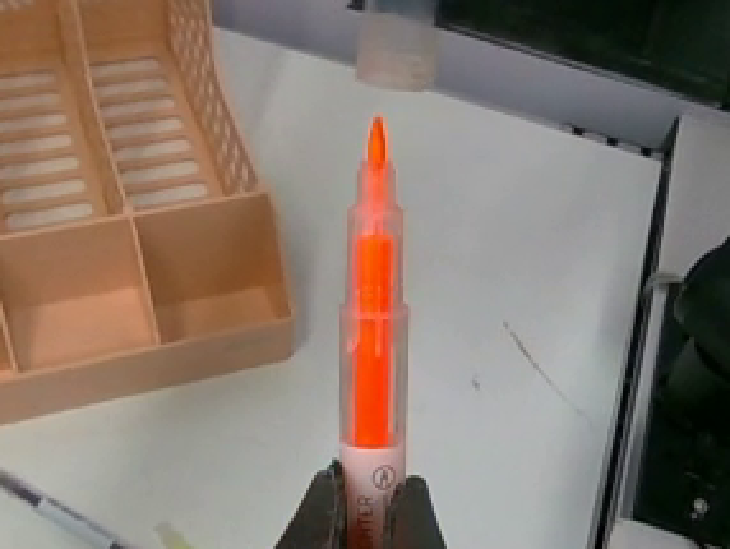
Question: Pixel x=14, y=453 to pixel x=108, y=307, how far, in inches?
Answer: 4.0

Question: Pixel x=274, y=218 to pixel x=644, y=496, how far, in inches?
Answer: 10.9

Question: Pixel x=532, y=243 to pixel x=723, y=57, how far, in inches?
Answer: 22.0

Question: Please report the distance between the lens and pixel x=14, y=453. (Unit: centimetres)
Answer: 57.3

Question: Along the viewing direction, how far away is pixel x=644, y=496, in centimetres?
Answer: 58.5

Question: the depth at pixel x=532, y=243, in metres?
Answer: 0.729

